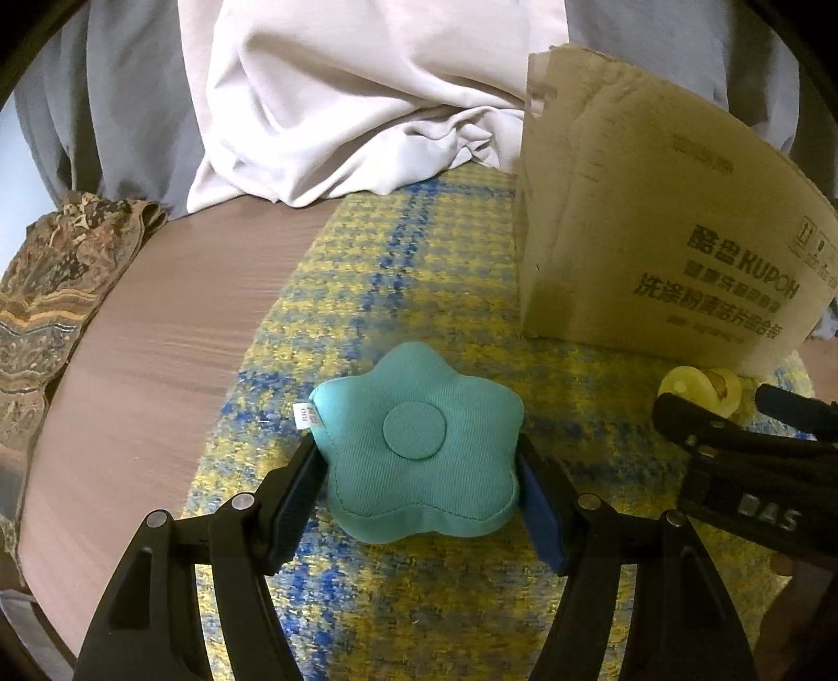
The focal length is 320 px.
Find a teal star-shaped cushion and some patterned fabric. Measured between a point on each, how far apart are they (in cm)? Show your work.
Teal star-shaped cushion: pixel (417, 440), depth ≈ 9.9 cm
Patterned fabric: pixel (417, 263), depth ≈ 22.4 cm
Gap in the image plane ≈ 9.2 cm
Depth gap = 22.4 - 9.9 = 12.5 cm
Distance = sqrt(gap in the image plane^2 + depth gap^2) = sqrt(9.2^2 + 12.5^2) = 15.5 cm
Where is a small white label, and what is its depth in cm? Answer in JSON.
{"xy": [307, 417], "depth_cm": 10.3}
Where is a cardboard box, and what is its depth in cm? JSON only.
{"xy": [668, 232], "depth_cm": 10.1}
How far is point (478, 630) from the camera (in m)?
0.09
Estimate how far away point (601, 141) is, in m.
0.08
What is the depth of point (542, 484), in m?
0.08
